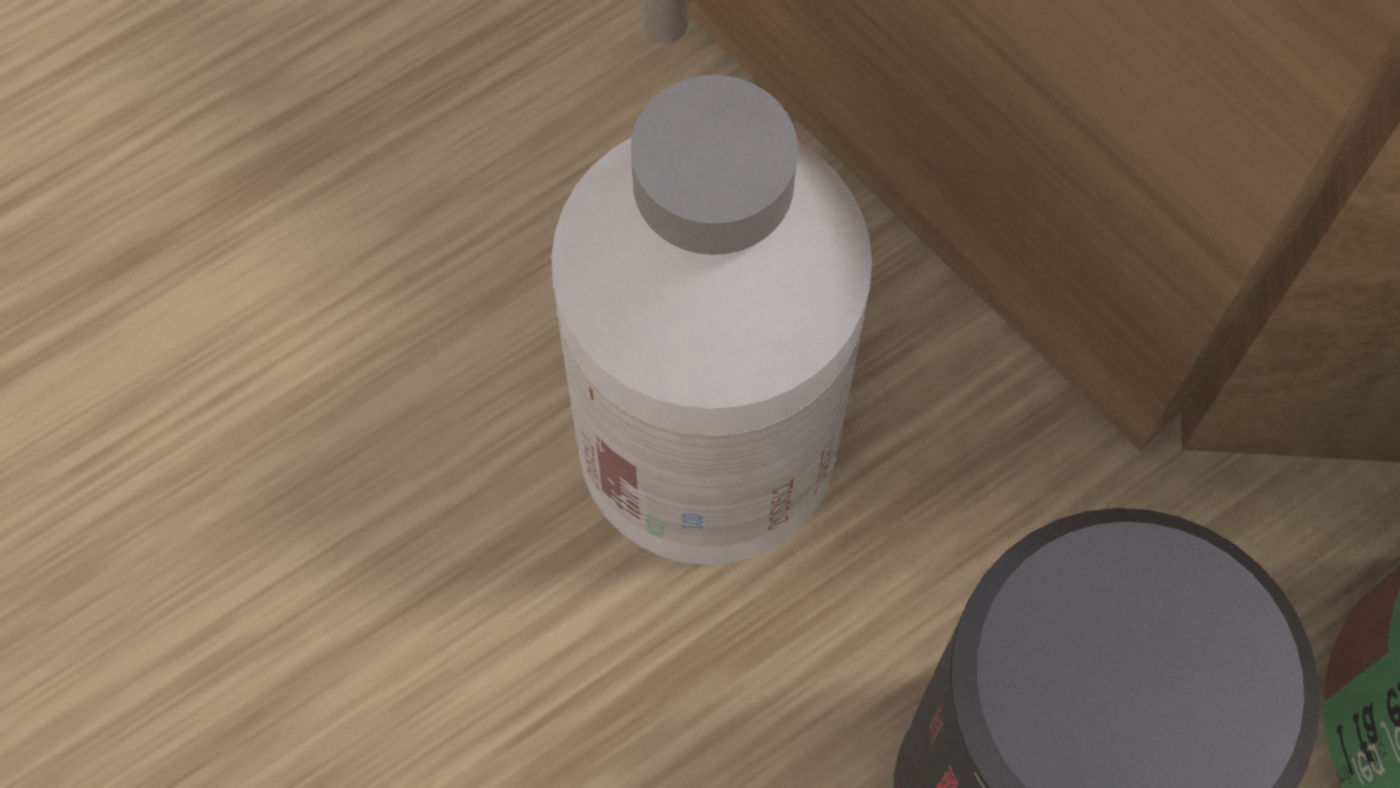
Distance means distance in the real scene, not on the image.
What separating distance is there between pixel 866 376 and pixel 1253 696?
17.3cm

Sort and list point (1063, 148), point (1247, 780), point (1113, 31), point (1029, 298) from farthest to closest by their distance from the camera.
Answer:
point (1029, 298)
point (1063, 148)
point (1113, 31)
point (1247, 780)

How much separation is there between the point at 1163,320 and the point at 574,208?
0.135m

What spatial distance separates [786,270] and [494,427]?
0.477 feet

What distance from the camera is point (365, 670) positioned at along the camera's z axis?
48.5 centimetres

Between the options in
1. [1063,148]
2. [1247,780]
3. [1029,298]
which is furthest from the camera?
[1029,298]

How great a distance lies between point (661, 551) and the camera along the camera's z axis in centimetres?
49.2

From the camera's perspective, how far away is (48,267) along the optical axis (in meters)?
0.523

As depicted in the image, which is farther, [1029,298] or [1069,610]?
[1029,298]

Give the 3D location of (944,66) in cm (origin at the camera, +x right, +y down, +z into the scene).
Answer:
(5.4, -7.2, 45.0)

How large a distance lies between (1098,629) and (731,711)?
0.453 feet

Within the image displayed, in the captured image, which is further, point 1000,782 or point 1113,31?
point 1113,31

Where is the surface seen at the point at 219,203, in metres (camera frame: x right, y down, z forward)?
(-0.125, -0.050, 0.530)

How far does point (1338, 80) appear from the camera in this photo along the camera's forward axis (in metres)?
0.340

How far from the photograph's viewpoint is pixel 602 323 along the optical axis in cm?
39.4

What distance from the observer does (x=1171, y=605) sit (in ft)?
1.200

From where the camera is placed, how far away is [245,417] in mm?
508

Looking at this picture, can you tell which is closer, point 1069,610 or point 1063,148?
point 1069,610

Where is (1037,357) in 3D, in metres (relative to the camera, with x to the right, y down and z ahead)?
(0.086, -0.009, 0.515)

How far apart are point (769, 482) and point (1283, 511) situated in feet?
0.459

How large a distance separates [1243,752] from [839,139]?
21.8cm

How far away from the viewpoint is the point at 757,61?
1.743 ft

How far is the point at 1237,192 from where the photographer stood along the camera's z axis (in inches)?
15.29
